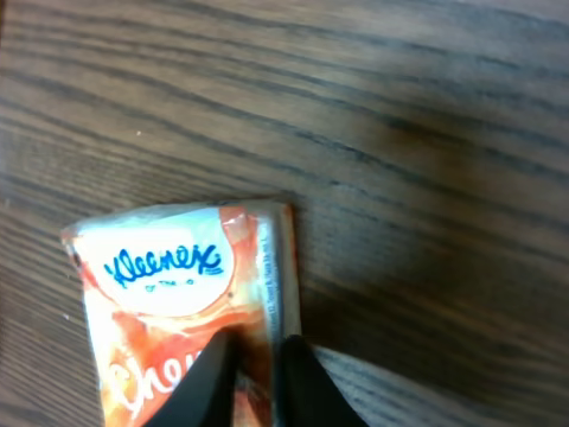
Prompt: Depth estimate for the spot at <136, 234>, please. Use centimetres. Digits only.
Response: 9.2

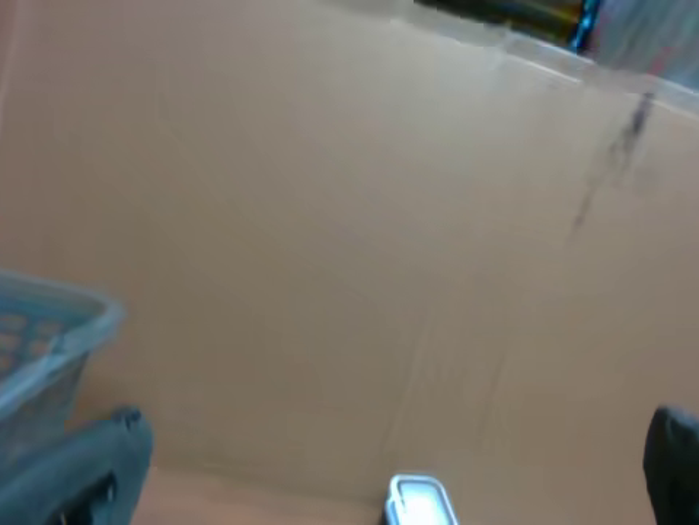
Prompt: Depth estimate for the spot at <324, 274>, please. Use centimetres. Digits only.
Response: 71.2

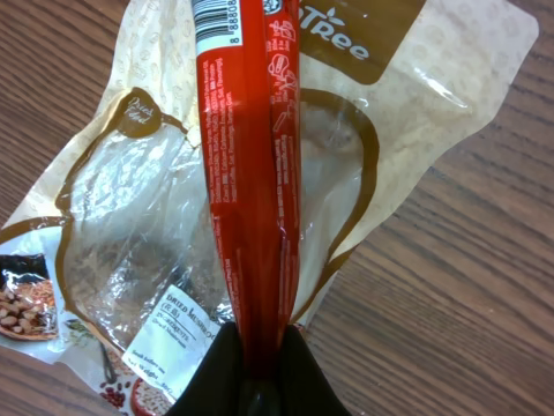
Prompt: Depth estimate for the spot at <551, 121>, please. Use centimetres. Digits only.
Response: 15.1

